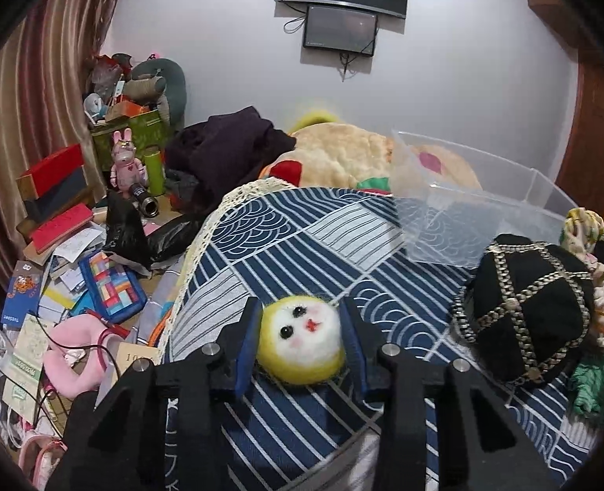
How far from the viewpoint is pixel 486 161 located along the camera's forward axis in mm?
238

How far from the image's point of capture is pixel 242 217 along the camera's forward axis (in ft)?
0.772

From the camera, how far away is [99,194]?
1.091 m

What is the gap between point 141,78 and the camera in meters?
0.991

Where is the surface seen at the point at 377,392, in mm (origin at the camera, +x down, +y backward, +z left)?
(46, -63, -24)

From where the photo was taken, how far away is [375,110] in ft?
4.112

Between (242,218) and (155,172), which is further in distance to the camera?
(155,172)

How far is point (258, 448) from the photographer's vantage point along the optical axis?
87mm

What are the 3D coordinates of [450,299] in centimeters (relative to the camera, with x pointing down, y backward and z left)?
(4.1, -15.3, -11.1)

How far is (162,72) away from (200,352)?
166.5 centimetres

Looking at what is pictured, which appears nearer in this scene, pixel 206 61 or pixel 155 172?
pixel 155 172

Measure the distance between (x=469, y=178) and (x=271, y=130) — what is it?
0.509 meters

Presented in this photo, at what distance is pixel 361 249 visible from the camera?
7.61 inches

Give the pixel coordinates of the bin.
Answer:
[497,194]

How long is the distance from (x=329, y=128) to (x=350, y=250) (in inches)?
25.07

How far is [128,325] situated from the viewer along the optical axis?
1.109 feet

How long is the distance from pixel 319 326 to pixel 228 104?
1.571 m

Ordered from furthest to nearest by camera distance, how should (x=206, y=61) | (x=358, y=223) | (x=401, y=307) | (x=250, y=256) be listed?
(x=206, y=61)
(x=358, y=223)
(x=250, y=256)
(x=401, y=307)

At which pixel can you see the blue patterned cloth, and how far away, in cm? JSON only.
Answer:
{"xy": [285, 240], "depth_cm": 20.8}
